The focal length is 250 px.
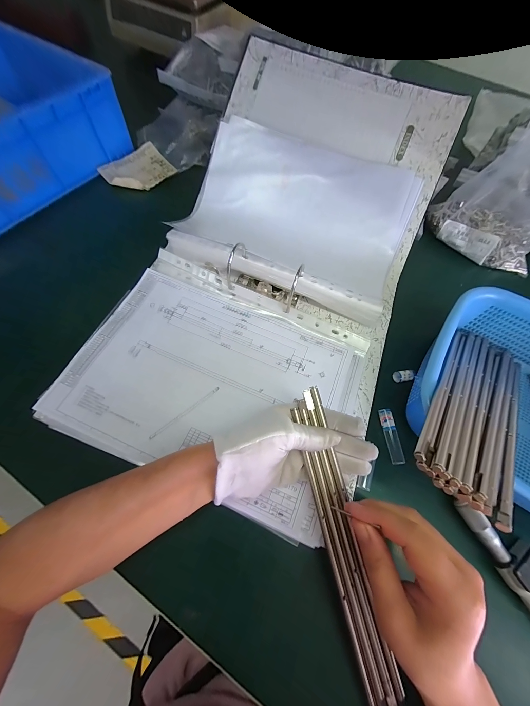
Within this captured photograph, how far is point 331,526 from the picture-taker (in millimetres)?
217

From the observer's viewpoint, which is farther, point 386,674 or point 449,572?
point 386,674

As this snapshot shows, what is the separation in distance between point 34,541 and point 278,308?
0.304 meters

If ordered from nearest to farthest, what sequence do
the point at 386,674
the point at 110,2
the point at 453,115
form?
the point at 386,674
the point at 453,115
the point at 110,2

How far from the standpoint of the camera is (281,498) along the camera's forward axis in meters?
0.245

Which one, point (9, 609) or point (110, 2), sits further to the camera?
point (110, 2)

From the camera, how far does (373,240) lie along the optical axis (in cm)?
36.3

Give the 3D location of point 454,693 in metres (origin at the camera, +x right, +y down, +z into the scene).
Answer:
(0.114, 0.205, 0.150)

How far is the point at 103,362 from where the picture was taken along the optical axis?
284mm

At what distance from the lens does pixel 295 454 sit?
0.766 ft

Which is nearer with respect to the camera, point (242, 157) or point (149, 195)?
point (242, 157)

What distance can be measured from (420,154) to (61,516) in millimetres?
593

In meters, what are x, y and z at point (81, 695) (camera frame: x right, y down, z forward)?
(-0.462, 0.865, 0.627)

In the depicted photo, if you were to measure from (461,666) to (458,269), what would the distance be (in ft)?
1.528

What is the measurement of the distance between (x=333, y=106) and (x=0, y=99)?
587 millimetres

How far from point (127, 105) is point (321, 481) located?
1.204 m

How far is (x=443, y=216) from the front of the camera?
0.397m

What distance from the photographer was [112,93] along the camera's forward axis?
1.254 feet

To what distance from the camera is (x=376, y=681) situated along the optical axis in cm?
19.3

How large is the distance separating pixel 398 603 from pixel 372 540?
0.034 m

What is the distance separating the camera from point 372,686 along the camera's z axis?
0.191 metres

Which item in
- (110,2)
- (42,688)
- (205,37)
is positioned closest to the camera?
(205,37)

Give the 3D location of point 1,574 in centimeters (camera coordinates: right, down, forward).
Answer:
(-17.8, 14.9, 16.7)
